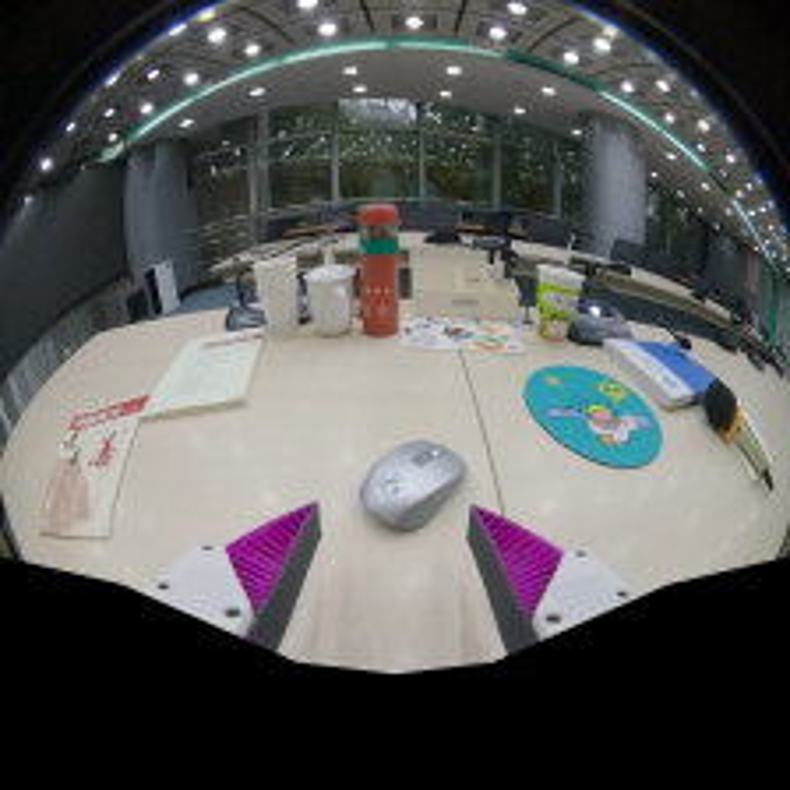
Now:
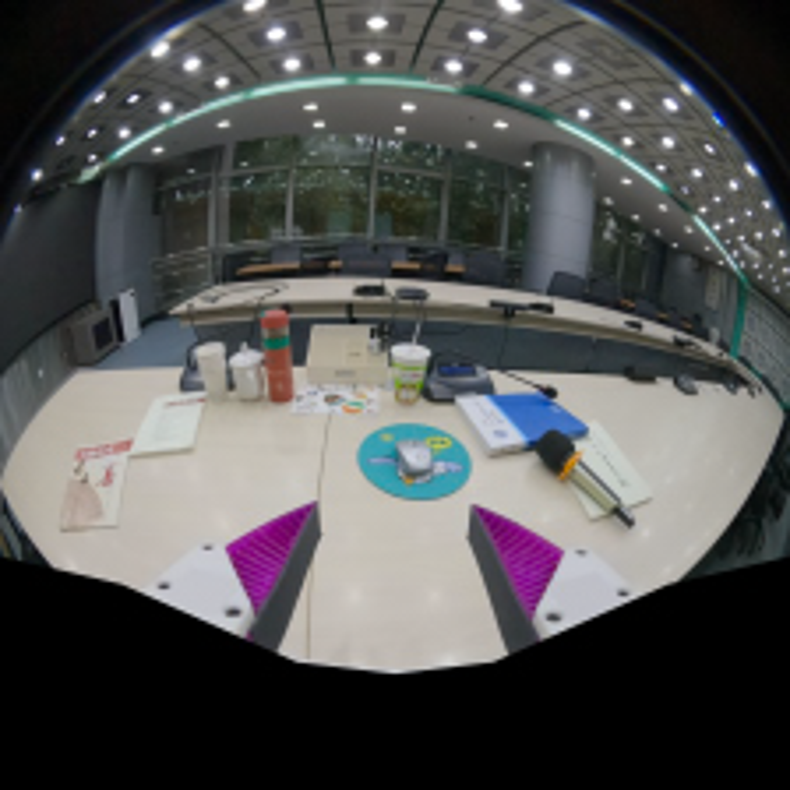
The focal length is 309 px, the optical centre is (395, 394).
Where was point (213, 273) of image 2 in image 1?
[257, 238]
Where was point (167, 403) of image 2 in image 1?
[206, 345]
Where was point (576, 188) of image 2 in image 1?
[628, 158]
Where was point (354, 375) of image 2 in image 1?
[476, 306]
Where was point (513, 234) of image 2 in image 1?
[563, 204]
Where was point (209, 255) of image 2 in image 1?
[252, 222]
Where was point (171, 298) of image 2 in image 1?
[211, 268]
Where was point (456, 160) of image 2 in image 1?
[503, 127]
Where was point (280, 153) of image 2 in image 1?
[319, 122]
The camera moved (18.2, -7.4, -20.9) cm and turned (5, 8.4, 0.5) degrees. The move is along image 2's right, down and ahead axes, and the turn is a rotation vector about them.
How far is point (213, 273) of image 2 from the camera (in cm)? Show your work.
Match in image 1: (257, 238)
Lens distortion: too large to triangulate
Depth by eye ≈ 425.8 cm
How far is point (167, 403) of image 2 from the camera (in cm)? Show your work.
Match in image 1: (206, 345)
Lens distortion: too large to triangulate
Depth by eye ≈ 65.8 cm
